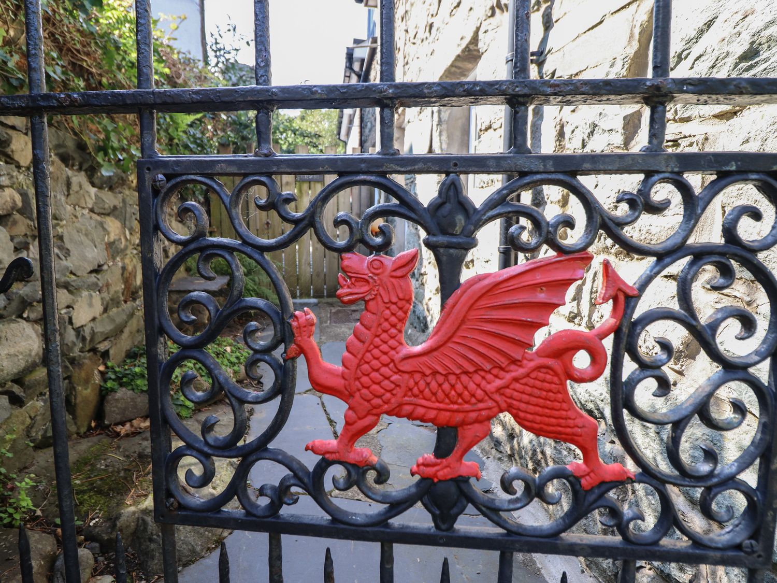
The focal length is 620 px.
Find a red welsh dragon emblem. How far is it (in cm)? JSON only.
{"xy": [463, 358], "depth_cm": 93.8}
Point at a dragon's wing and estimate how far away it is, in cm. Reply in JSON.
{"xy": [495, 316], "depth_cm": 92.3}
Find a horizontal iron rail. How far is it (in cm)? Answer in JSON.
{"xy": [469, 538], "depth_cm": 96.3}
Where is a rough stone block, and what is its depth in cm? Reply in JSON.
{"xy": [85, 391], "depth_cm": 208.1}
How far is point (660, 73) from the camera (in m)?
0.900
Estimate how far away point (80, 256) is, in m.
2.148
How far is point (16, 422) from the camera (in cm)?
168.6
